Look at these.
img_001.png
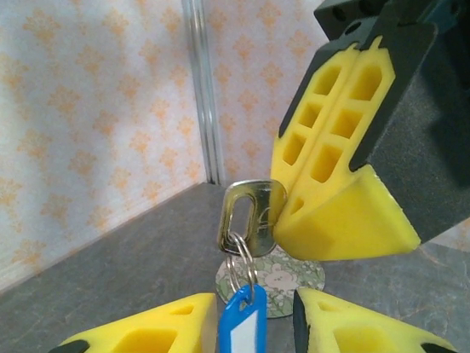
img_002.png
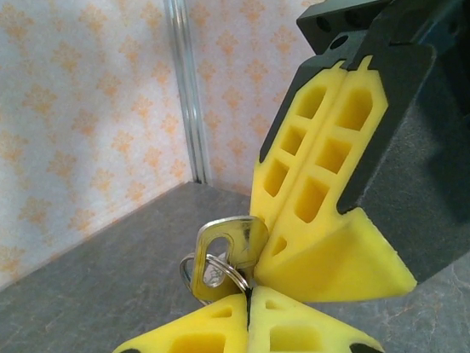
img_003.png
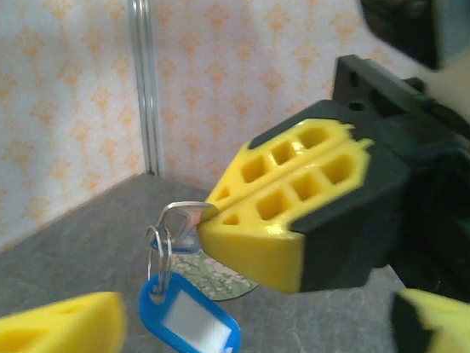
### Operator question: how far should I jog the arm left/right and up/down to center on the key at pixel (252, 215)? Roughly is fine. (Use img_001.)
Correction is 0 centimeters to the left and 2 centimeters up.

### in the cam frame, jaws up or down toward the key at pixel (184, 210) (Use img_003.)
Up, in the image.

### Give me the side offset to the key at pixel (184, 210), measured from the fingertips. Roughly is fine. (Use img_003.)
Just about 2 centimeters to the left.

